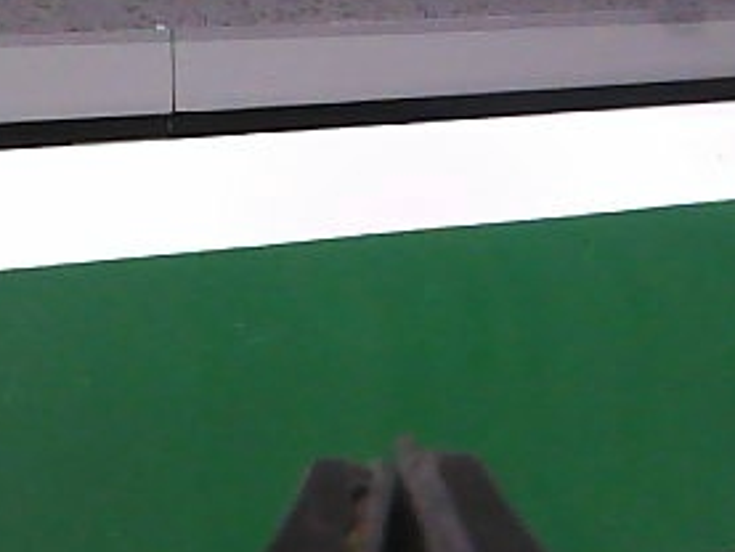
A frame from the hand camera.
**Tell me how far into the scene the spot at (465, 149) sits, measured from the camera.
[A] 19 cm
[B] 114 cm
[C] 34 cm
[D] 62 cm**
D

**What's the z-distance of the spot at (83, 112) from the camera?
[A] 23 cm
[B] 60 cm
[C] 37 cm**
B

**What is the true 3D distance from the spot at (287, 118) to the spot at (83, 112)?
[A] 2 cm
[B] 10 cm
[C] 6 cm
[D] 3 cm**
B

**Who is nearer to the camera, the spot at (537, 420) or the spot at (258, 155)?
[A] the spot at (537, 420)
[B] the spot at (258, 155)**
A

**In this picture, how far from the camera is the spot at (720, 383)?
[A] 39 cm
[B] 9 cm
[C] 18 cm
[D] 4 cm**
A

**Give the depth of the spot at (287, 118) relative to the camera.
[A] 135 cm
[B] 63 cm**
B

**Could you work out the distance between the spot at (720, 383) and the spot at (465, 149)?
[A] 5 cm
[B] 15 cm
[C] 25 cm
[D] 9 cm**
C

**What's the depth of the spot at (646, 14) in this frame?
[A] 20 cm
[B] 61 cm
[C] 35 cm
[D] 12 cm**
B

